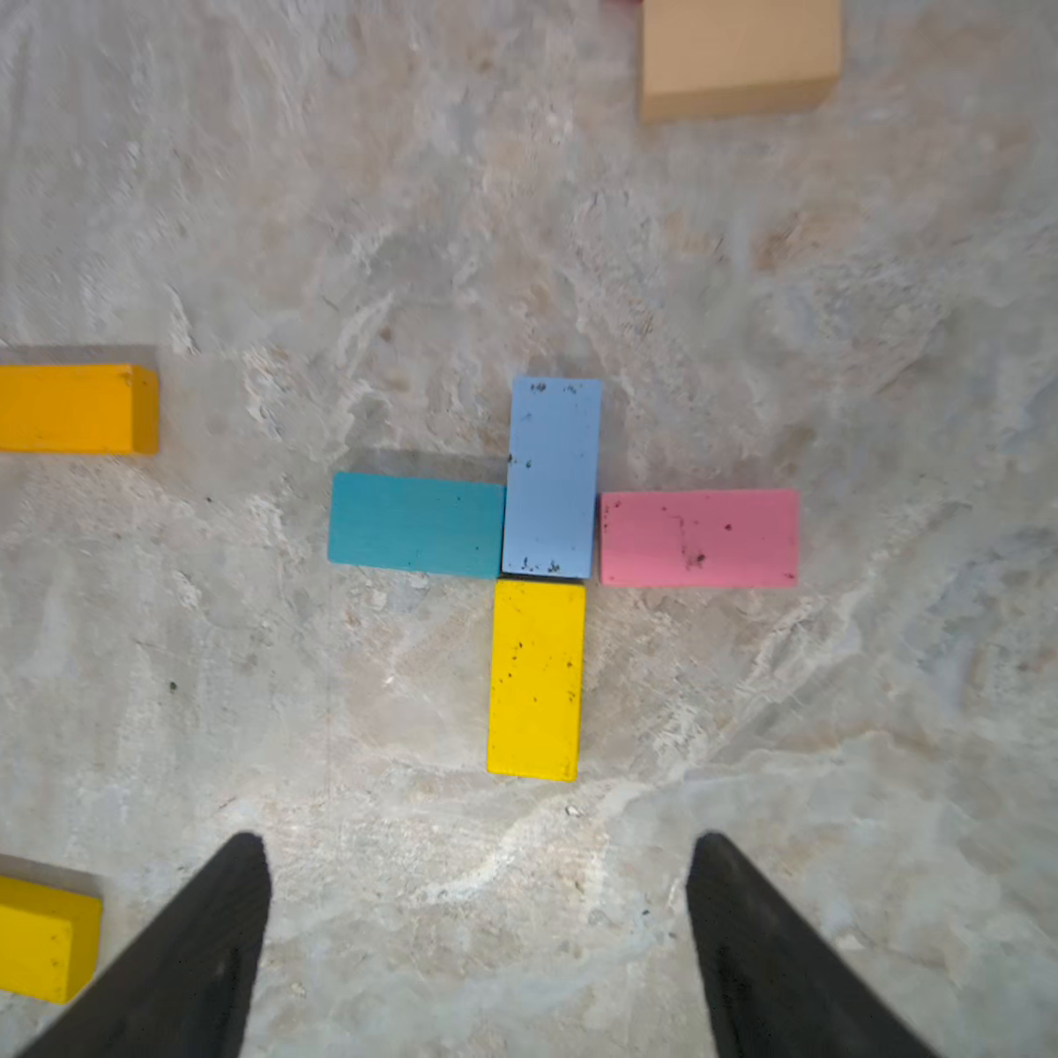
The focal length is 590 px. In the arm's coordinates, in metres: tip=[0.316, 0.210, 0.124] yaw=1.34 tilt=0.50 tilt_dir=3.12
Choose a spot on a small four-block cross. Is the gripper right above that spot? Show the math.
Small four-block cross: pixel (550, 477)
Spot straight below the gripper: (521, 703)
Offset right in the image ≈ 0.008 m
Offset up in the image ≈ 0.069 m
Image right, in the arm's axes = (cos(yaw), sin(yaw)) = (cos(1.34), sin(1.34)) = (0.229, 0.973)
Image up, in the arm's axes = (-sin(yaw), cos(yaw)) = (-0.973, 0.229)
Move = offset right · image right + offset up · image up = 0.008 · (0.229, 0.973) + 0.069 · (-0.973, 0.229) = (-0.065, 0.024) m
Goal = tip + move = (0.316, 0.210) + (-0.065, 0.024) = (0.251, 0.234) m
Distance to move = √((-0.065)² + 0.024²) = 0.069 m
Lined up (within 0.02 m)? 0.069 ≥ 0.02, so no
